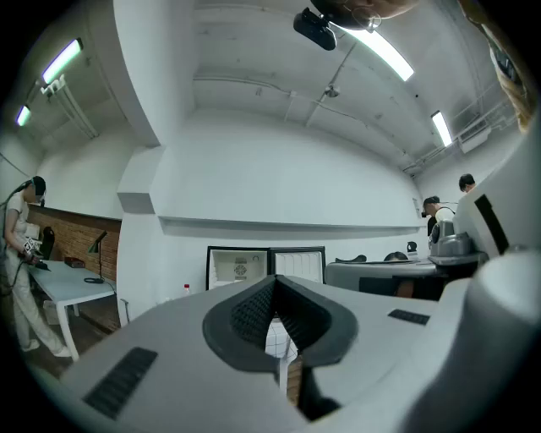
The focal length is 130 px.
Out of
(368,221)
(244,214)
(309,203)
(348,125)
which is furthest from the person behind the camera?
(348,125)

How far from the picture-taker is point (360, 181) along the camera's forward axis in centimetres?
165.4

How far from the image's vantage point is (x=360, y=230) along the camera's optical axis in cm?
156.7

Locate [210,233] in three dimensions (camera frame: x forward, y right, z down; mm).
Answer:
(1104, -572, 170)

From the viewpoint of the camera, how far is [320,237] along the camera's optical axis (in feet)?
4.526

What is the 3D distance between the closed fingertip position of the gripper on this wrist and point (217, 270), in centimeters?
94.9

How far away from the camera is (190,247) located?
1024 mm

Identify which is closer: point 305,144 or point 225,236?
point 225,236

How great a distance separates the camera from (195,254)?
3.340 feet

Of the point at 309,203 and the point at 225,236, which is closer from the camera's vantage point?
the point at 225,236

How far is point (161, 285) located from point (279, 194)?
4.587ft

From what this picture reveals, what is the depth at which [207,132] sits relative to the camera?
1.228m

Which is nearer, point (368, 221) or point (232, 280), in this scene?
point (232, 280)

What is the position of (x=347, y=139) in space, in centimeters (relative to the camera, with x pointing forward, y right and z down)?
(191.5, 135.7, -138.5)

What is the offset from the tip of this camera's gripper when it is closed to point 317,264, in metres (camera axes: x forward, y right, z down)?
(0.699, 0.300, 0.279)

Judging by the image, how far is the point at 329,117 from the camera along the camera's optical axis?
1.573 meters

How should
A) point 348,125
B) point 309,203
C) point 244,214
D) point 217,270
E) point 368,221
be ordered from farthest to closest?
point 348,125 → point 368,221 → point 309,203 → point 244,214 → point 217,270

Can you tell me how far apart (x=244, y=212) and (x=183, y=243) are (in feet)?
2.117

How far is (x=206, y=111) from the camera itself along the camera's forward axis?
1.327 m

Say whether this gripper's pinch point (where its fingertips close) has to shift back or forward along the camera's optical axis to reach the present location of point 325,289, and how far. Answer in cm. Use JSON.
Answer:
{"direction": "back", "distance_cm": 3.7}

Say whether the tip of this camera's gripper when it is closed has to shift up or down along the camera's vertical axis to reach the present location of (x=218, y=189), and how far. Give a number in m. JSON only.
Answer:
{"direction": "up", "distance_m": 0.284}

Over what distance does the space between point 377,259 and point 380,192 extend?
1.100m

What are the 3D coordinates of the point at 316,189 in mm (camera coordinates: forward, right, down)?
(1374, 500, -297)

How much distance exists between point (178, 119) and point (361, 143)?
2915 mm

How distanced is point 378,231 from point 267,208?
182.8cm

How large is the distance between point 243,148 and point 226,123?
1.619 feet

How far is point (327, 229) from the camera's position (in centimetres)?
143.0
